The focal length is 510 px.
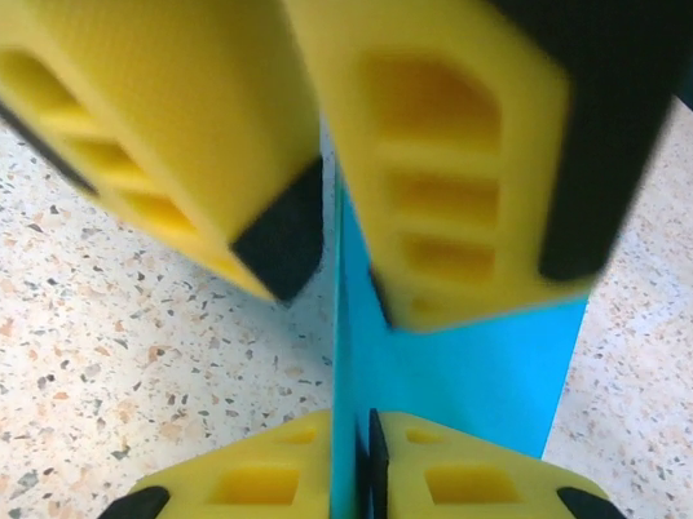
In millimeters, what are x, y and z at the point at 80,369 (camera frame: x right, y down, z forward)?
(-63, 26, 121)

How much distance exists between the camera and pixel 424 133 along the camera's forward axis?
1.62 inches

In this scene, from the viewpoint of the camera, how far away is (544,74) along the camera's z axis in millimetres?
30

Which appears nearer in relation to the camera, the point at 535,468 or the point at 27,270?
the point at 535,468

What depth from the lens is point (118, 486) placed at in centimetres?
11.1

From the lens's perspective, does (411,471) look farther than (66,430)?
No

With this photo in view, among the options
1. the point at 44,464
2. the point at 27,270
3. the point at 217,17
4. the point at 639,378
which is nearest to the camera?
the point at 217,17

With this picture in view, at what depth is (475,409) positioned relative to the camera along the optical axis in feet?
0.51

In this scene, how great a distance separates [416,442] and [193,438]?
0.224 feet

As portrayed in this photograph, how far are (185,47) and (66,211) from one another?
105mm

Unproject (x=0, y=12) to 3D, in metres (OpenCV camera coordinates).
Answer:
(-0.032, -0.023, 0.046)

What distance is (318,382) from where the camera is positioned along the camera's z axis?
14.5cm

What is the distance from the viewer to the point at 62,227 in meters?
0.14

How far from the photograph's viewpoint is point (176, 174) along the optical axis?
6.3cm

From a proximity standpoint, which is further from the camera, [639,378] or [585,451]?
[639,378]

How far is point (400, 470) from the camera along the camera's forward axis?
0.07 m

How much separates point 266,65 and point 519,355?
0.460 feet

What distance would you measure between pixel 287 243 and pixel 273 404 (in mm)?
64

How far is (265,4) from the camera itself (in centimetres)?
6.6

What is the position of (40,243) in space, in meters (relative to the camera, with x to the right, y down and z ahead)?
(-0.081, -0.004, 0.135)

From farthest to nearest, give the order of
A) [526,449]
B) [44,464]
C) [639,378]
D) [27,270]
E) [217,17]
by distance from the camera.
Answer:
[639,378]
[526,449]
[27,270]
[44,464]
[217,17]

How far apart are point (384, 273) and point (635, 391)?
17.9 cm
